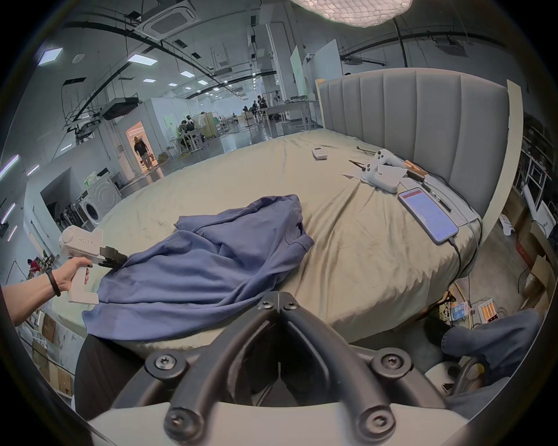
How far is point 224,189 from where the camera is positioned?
542 mm

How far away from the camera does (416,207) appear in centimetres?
28.6

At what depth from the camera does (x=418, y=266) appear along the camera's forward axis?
0.195 m

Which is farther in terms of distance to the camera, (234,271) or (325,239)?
(325,239)

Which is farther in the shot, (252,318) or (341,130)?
(341,130)

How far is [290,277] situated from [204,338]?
6.30 inches

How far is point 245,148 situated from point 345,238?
37.27 inches

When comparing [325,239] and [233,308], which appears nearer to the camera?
[233,308]

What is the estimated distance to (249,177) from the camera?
57.9 centimetres

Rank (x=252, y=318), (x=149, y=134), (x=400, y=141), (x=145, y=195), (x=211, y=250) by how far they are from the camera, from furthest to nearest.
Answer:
(x=149, y=134), (x=145, y=195), (x=400, y=141), (x=211, y=250), (x=252, y=318)

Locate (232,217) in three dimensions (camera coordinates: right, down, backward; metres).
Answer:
(-0.106, -0.014, -0.369)

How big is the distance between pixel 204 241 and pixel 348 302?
278 millimetres

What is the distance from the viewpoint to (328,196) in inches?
15.30

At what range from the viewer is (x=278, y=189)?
46.4 cm

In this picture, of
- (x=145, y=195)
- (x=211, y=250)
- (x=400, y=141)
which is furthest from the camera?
(x=145, y=195)

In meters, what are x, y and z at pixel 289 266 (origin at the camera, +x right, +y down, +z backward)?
(0.013, 0.058, -0.217)

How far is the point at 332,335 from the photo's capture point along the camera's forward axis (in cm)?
6.0

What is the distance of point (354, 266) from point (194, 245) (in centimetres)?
31.9

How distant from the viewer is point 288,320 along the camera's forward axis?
0.078 metres

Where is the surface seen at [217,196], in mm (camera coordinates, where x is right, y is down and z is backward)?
(-205, -89, -517)

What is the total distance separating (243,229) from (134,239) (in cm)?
45.7

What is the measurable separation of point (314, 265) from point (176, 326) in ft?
0.784

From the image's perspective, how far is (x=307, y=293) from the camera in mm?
218
